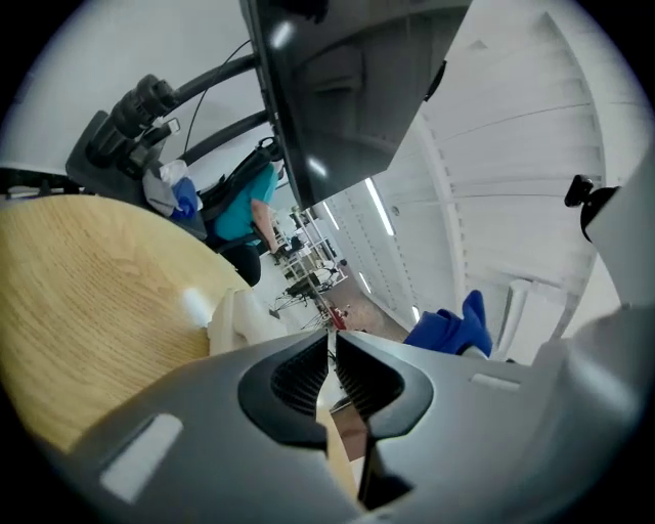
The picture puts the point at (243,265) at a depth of 105.4 centimeters.
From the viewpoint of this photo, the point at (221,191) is 85.2 centimeters away.
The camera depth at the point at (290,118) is 35.9 centimeters.
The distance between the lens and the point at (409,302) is 419.6 centimeters.
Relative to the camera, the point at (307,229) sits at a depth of 486.8 centimeters.
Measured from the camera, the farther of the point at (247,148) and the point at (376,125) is the point at (247,148).
